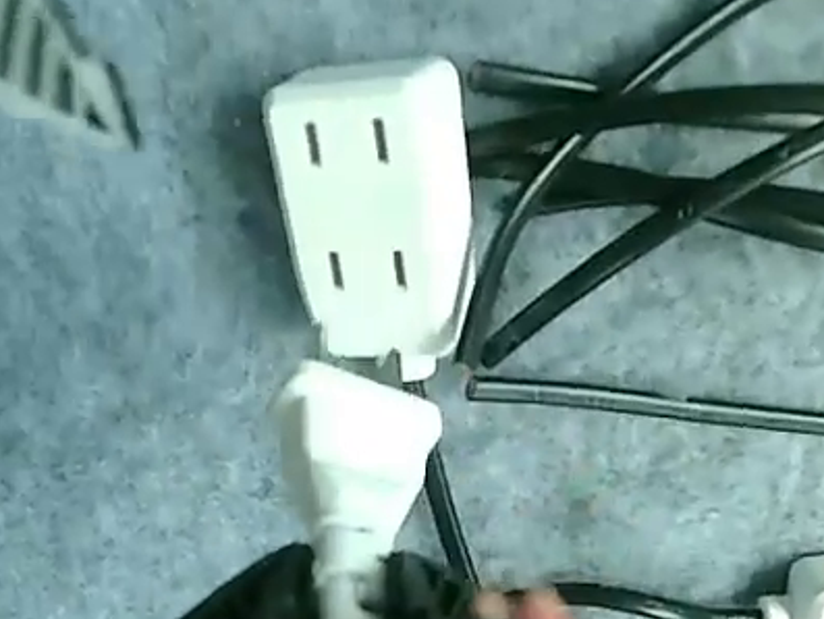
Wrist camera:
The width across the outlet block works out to 32 millimeters.
